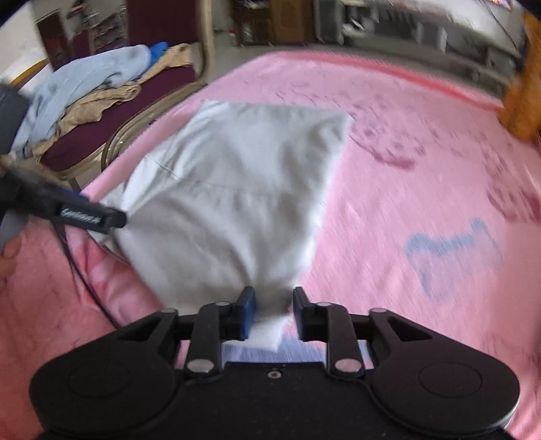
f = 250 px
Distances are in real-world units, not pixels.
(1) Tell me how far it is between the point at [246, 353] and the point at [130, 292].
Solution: Roughly 113 millimeters.
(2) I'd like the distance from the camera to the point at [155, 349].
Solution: Maybe 59 millimeters.
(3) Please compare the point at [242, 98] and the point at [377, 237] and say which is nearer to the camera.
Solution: Pretty sure it's the point at [377, 237].
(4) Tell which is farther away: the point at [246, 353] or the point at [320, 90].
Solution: The point at [320, 90] is more distant.
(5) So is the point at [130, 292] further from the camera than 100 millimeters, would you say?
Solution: Yep.
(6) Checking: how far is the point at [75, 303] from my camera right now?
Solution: 181 millimeters or so.
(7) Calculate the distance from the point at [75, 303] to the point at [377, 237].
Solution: Best guess: 283 millimeters.
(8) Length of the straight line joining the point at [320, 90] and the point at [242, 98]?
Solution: They're about 130 millimeters apart.
